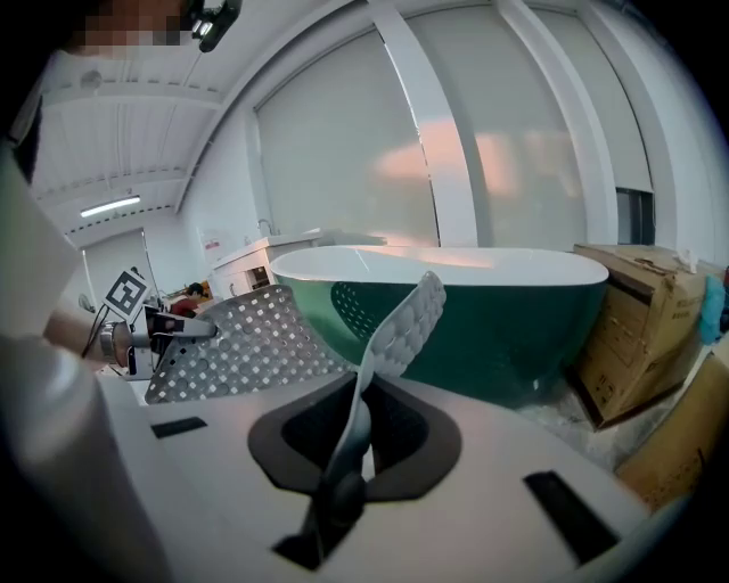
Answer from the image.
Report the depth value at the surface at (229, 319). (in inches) Looks like 10.9 in.
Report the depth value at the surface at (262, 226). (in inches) Looks like 60.8 in.
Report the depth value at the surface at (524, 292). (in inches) Looks like 10.4 in.
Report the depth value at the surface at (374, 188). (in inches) Looks like 43.2 in.
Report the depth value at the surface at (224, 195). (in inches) Looks like 65.9 in.
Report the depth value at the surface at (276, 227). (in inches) Looks like 64.0 in.
